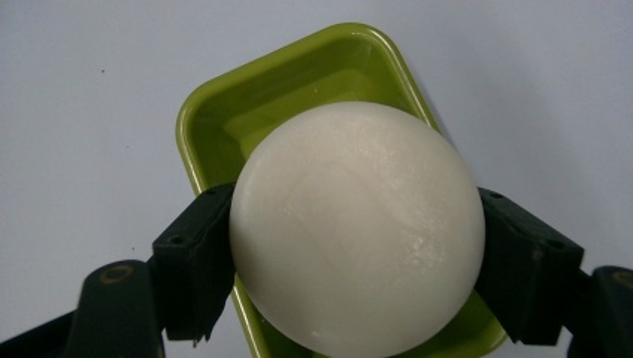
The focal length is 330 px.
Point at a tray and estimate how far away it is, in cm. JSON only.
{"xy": [341, 64], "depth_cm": 13.6}
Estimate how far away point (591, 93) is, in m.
0.145
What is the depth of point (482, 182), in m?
0.145
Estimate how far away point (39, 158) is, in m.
0.170
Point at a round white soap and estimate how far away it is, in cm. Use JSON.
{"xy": [357, 212], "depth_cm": 7.2}
